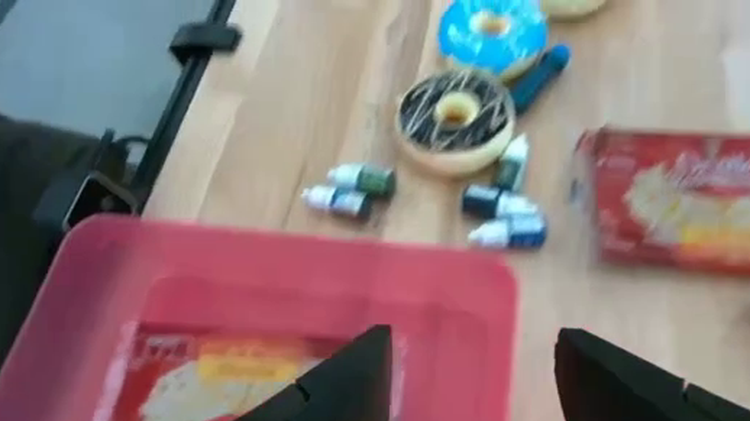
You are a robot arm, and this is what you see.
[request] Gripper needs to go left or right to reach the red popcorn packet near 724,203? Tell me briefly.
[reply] The answer is right.
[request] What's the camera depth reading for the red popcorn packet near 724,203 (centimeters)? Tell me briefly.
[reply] Close to 29.1 cm.
